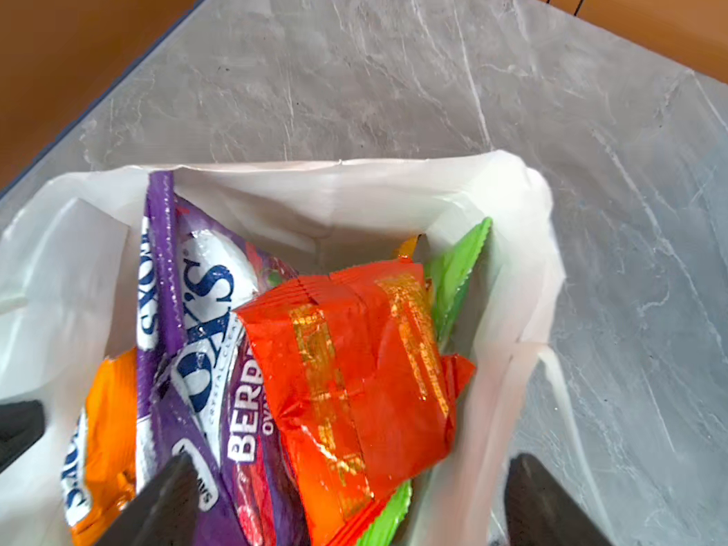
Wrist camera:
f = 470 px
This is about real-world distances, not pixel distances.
line length point [585, 99] to point [350, 5]: 28.5 cm
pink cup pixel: Not in the image
red packet pixel: [348, 378]
estimated depth of point [505, 19]: 51.6 cm
